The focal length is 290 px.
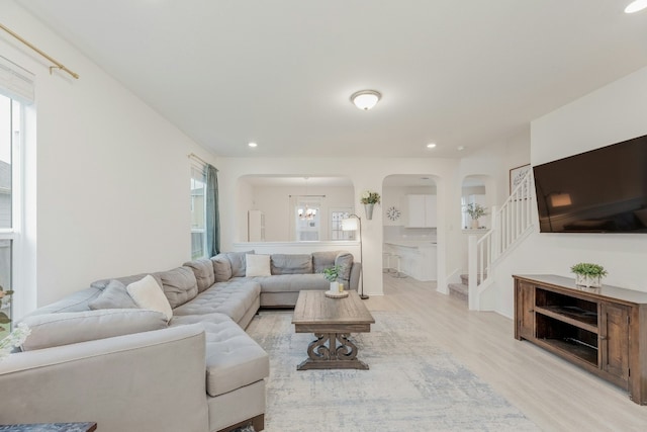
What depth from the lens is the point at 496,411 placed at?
198cm

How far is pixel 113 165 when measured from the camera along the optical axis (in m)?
2.63

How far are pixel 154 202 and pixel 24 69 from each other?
166cm

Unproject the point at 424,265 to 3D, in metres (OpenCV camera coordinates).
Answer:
(2.38, 1.17, 6.97)

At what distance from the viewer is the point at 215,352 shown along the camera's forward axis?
186 cm

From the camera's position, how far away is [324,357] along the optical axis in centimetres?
269

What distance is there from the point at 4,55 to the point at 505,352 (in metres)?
4.52

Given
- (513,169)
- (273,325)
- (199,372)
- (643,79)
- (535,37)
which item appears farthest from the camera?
(513,169)

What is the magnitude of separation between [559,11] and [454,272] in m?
4.63

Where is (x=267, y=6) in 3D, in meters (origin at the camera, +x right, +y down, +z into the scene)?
(-0.34, -1.26, 1.78)

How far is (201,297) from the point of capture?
340cm

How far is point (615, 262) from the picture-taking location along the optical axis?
2.75 m

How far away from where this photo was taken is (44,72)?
199 cm

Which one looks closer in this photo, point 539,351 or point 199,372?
point 199,372

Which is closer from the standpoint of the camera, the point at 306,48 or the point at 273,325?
the point at 306,48

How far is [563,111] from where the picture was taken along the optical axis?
3293 mm

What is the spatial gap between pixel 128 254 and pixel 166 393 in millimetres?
1809

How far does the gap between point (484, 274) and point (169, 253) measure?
17.0ft

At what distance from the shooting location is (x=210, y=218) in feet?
16.3

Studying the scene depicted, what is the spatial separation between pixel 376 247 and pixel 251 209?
4309 mm

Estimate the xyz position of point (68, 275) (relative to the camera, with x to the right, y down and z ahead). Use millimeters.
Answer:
(-1863, 435, 2150)

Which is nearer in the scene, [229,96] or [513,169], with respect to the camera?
[229,96]

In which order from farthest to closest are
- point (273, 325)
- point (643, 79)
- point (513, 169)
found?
point (513, 169)
point (273, 325)
point (643, 79)
